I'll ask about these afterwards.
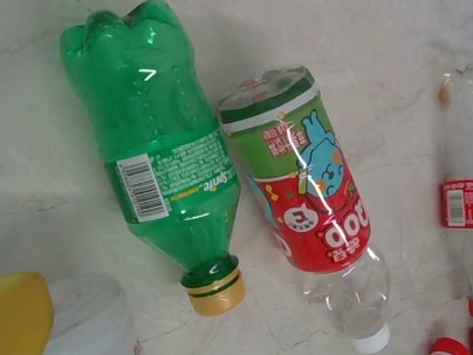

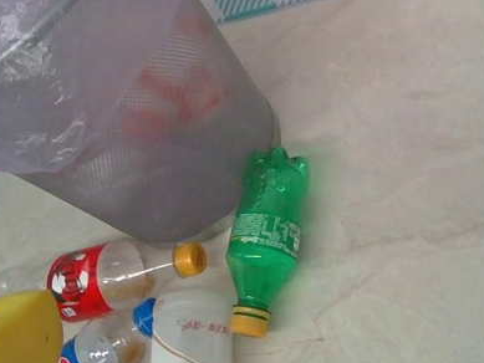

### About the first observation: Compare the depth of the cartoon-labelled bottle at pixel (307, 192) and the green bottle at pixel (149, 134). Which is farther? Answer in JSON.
{"result": "cartoon-labelled bottle"}

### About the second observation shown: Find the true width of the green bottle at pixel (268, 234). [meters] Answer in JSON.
{"result_m": 0.059}

